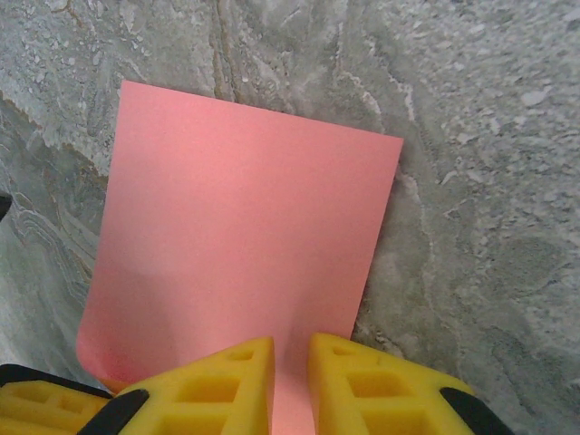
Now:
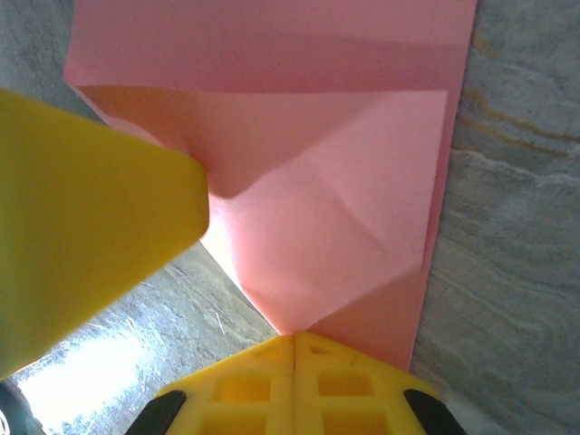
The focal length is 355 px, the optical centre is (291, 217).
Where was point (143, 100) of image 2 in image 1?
[102, 358]
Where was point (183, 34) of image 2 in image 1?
[134, 335]
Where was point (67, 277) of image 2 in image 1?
out of view
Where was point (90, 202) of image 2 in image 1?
out of view
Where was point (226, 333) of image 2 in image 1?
out of view
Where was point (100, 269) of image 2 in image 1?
out of view
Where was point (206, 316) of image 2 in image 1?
out of view
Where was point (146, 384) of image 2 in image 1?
out of view
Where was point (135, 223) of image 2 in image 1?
out of view
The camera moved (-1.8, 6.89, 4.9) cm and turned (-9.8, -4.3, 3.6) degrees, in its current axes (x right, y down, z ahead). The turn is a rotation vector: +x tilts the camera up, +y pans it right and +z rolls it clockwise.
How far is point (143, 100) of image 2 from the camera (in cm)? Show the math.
Same point in image 1: (102, 358)
Lens distortion: small
Without the rotation = (102, 358) rotated by (9.8, 4.3, -3.6) degrees = (150, 298)
Parallax in y = 298 - 100 = 198 px
Pixels from centre = 298 - 217 = 81 px
Depth = (focal length * move down - pixels from centre * move ahead) / parallax = (355 * 6.89 - 81 * 4.9) / 198 = (2445.95 - 396.9) / 198 = 2049.05 / 198 = 10.3 cm
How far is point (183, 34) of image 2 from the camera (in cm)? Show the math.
Same point in image 1: (134, 335)
Lens distortion: small
Without the rotation = (134, 335) rotated by (9.8, 4.3, -3.6) degrees = (176, 276)
Parallax in y = 276 - 34 = 242 px
Pixels from centre = 276 - 217 = 59 px
Depth = (focal length * move down - pixels from centre * move ahead) / parallax = (355 * 6.89 - 59 * 4.9) / 242 = (2445.95 - 289.1) / 242 = 2156.85 / 242 = 8.9 cm
